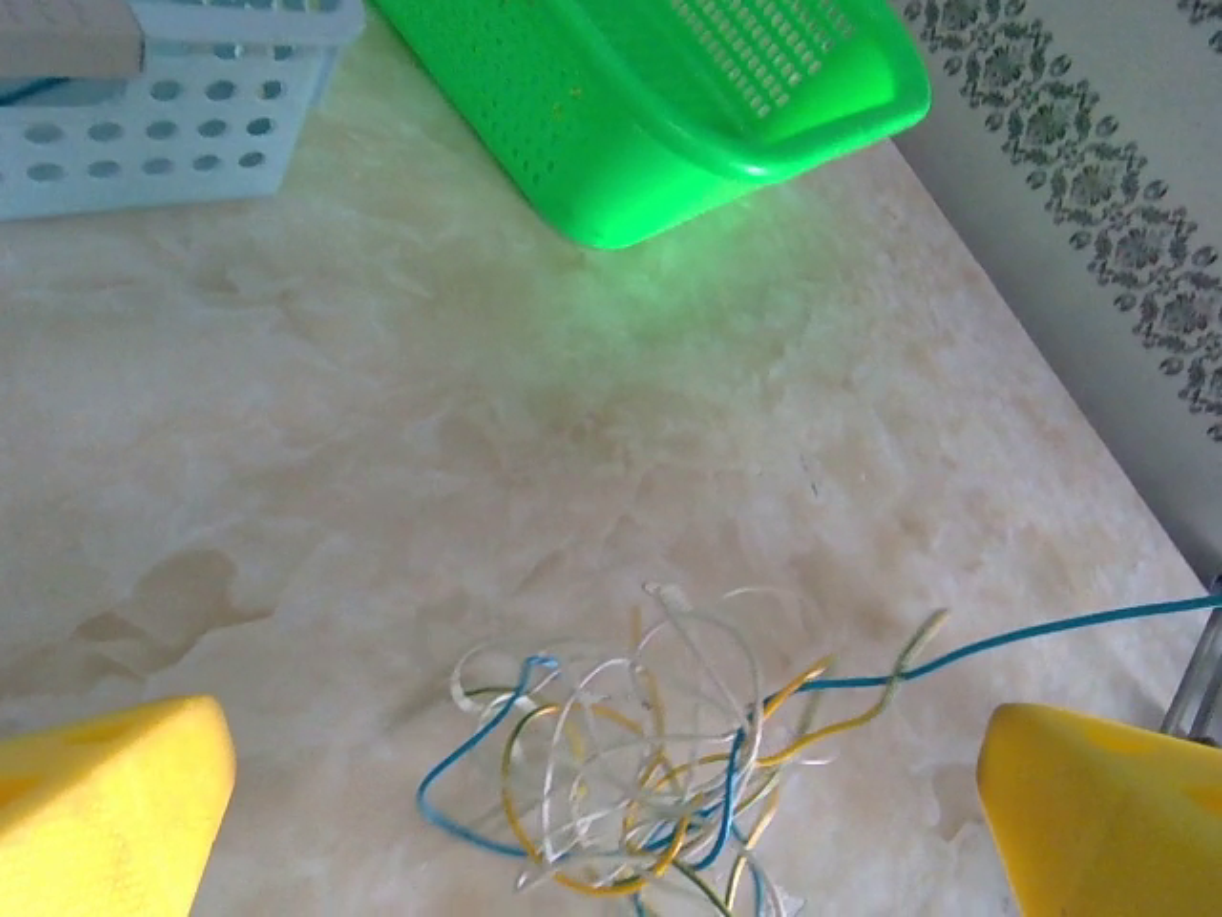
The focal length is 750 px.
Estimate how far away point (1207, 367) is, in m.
0.56
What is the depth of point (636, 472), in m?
0.30
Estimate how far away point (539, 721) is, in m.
0.24
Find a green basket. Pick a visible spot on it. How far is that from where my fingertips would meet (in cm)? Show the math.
Where the fingertips would meet: at (604, 739), depth ≈ 9.4 cm
Green basket: at (634, 115), depth ≈ 25.1 cm
Forward = object depth − fingertip depth = 25.1 − 9.4 = 15.7 cm
Right of the fingertips ≈ 1.1 cm
Down from the fingertips ≈ -15.1 cm
Straight-line distance = √(forward² + right² + down²) = √(15.7² + 1.1² + (-15.1)²) = 21.8 cm
